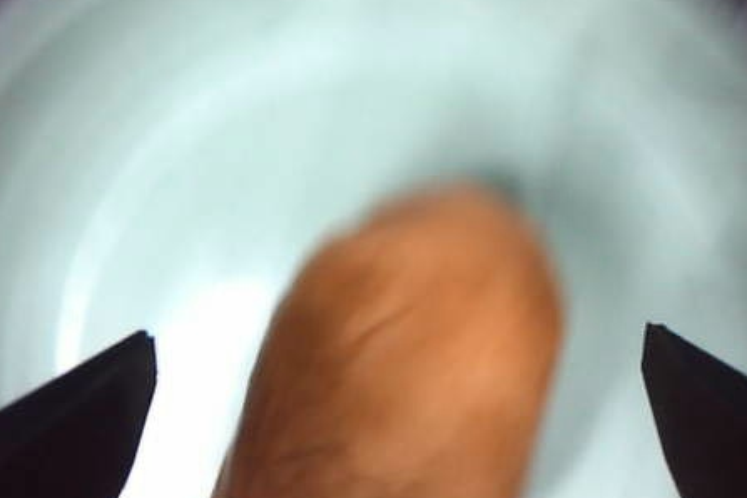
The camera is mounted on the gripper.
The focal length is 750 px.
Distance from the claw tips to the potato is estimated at 2 centimetres.
